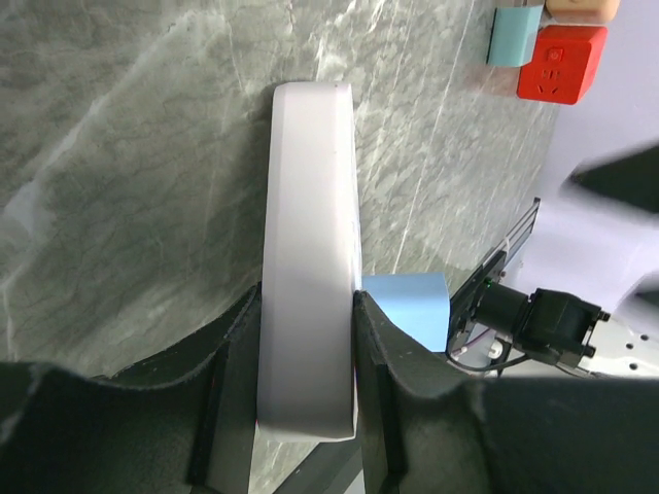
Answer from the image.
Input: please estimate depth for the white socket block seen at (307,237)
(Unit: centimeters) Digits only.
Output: 13.6
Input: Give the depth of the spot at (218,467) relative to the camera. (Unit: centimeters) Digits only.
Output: 7.9
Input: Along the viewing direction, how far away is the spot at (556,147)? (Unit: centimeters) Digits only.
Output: 67.8
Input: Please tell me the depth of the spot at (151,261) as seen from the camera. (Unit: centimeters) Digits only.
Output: 15.3
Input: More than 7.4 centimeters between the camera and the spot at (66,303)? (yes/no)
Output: yes
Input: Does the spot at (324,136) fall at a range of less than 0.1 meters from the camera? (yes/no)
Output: no
